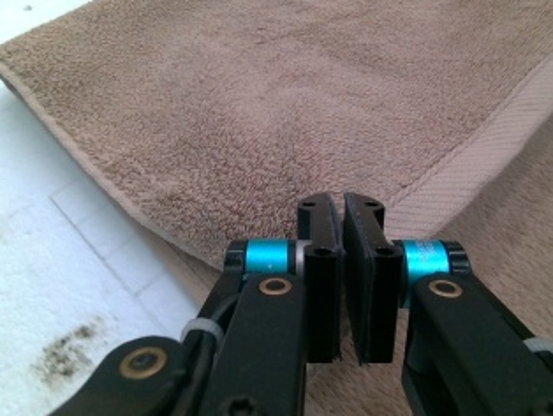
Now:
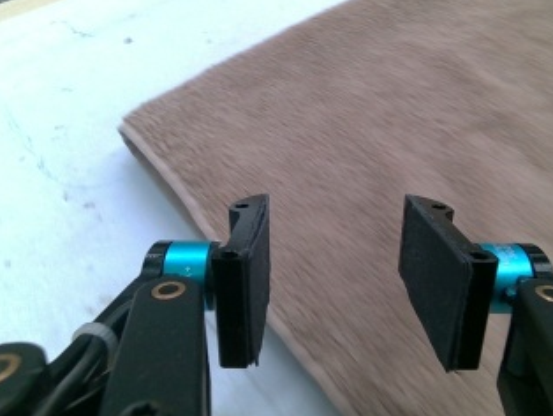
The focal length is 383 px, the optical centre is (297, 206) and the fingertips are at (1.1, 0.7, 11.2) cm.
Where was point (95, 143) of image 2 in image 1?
out of view
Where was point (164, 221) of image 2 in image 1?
[53, 164]
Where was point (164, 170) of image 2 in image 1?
[50, 122]
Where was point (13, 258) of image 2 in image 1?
out of view
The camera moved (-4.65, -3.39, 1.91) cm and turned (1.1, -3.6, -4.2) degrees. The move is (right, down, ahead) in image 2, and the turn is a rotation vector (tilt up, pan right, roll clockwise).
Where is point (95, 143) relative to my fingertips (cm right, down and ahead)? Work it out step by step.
Match in image 1: out of view, so can't triangulate
Depth by eye ~ 20.9 cm
Right of the camera = (x - centre x) * depth / focal length = (95 - 297) * 20.9 / 383 = -11.0 cm
Down from the camera = (y - centre y) * depth / focal length = (143 - 206) * 20.9 / 383 = -3.4 cm
Offset = (right, down, depth) - fingertips = (-11.0, -3.4, 20.9) - (1.1, 0.7, 11.2) = (-12.1, -4.1, 9.7) cm
Between the fingers? no
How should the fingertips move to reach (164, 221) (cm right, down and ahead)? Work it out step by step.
Match in image 1: (53, 164)
Lens distortion: small
With the camera's turn undone = (53, 164) rotated by (-1.1, 3.6, 4.2) degrees = (89, 157)
Parallax in x = 89 - 164 = -75 px
Pixels from centre = 89 - 297 = -208 px
Depth = (focal length * move right - pixels from centre * move ahead) / parallax = (383 * (-4.65) - (-208) * 1.91) / (-75) = (-1780.95 - (-397.28)) / (-75) = -1383.67 / (-75) = 18.4 cm
Right of the camera = (x - centre x) * depth / focal length = (164 - 297) * 18.4 / 383 = -6.4 cm
Down from the camera = (y - centre y) * depth / focal length = (221 - 206) * 18.4 / 383 = 0.7 cm
Offset = (right, down, depth) - fingertips = (-6.4, 0.7, 18.4) - (1.1, 0.7, 11.2) = (-7.5, 0.0, 7.2) cm
Between the fingers? no
